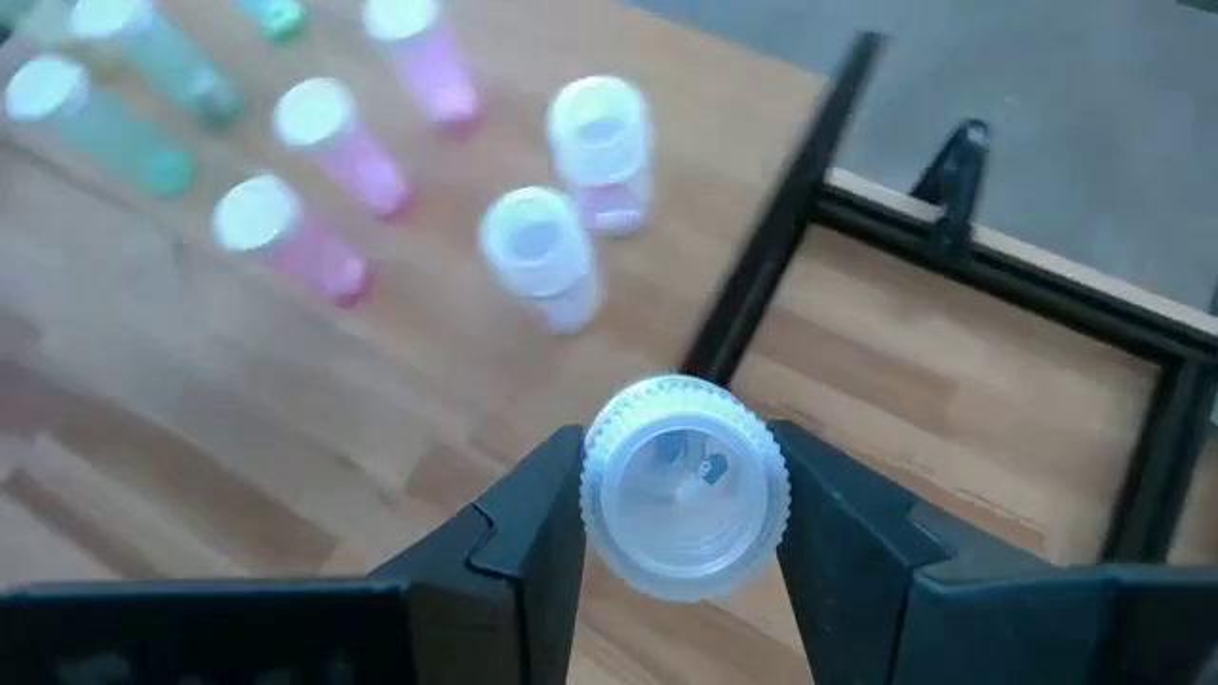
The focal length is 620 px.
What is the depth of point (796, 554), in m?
0.087
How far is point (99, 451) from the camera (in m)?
0.411
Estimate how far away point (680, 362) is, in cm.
24.5
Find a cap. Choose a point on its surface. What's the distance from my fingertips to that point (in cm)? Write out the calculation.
Where the fingertips would meet: pixel (682, 449), depth ~ 10.9 cm
Cap: pixel (613, 512), depth ~ 9.0 cm
Forward = object depth - fingertip depth = 9.0 - 10.9 = -1.9 cm
Right of the fingertips ~ -1.2 cm
Down from the fingertips ~ 0.6 cm
Total distance = sqrt(forward**2 + right**2 + down**2) = sqrt((-1.9)**2 + (-1.2)**2 + 0.6**2) = 2.3 cm
